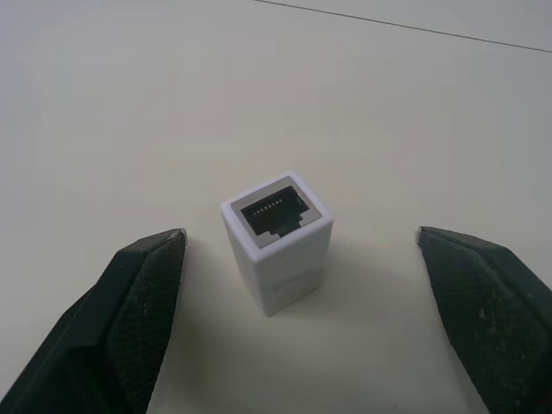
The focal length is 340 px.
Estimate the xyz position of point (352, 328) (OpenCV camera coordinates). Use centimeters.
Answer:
(2.0, 3.2, 9.1)

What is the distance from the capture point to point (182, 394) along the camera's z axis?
3.16 inches

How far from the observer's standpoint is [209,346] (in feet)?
0.29

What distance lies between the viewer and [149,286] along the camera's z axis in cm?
7.1

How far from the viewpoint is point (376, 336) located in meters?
0.09

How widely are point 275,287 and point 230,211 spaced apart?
0.071ft

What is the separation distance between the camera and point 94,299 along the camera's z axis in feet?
0.20

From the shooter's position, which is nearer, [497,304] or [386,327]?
[497,304]

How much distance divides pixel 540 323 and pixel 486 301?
0.040 feet

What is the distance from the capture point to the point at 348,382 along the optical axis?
3.28 inches

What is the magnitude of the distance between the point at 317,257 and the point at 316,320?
0.066ft

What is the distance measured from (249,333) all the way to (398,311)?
41 mm

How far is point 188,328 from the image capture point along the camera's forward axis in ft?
0.30

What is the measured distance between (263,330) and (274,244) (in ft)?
0.10

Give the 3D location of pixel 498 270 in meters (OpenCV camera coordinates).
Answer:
(0.044, 0.012, 0.066)

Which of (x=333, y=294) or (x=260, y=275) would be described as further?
(x=333, y=294)

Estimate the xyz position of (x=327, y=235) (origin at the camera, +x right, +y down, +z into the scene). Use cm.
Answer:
(1.2, 0.6, 8.0)

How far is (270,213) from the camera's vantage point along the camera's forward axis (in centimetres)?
8.0

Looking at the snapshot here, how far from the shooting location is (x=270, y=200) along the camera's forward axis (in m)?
0.08

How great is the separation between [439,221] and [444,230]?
1.2cm
